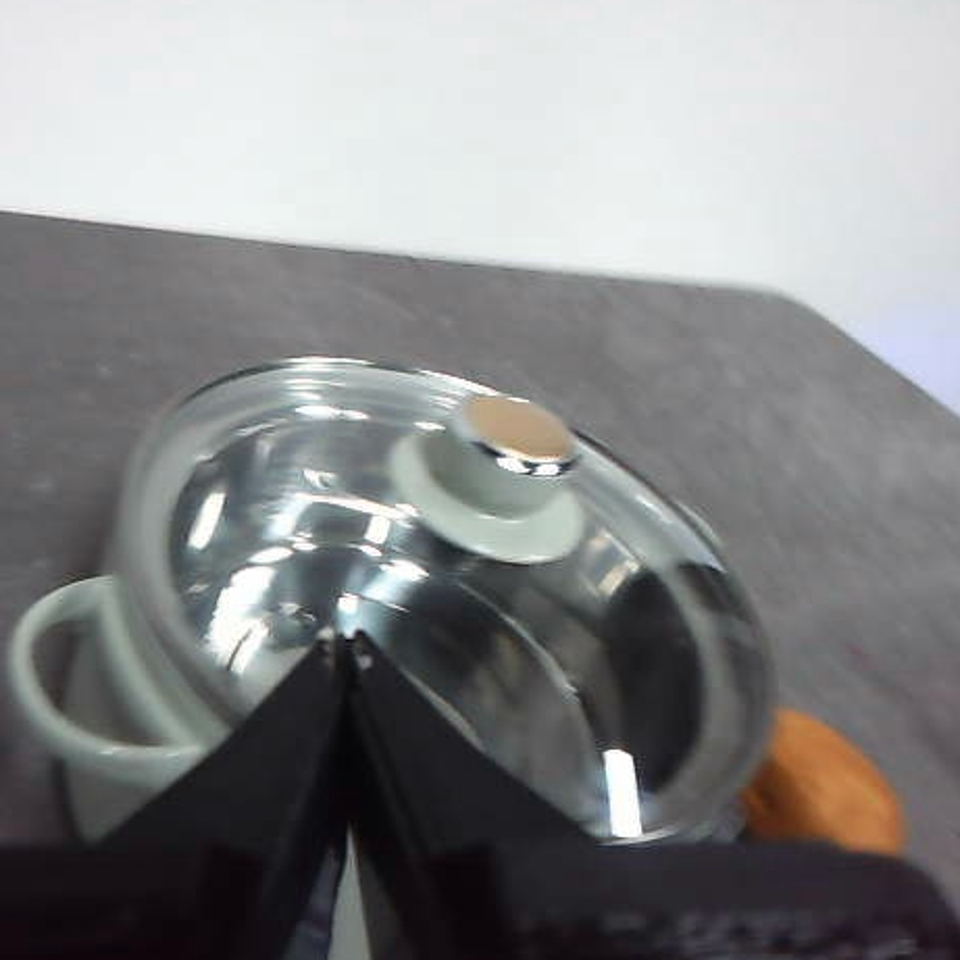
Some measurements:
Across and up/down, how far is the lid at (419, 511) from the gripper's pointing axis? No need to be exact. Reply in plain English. The gripper should go 2 centimeters right and 5 centimeters down.
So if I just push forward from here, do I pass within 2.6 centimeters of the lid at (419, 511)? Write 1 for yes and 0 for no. 0
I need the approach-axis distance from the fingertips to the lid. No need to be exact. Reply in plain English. Estimated 17 centimeters.
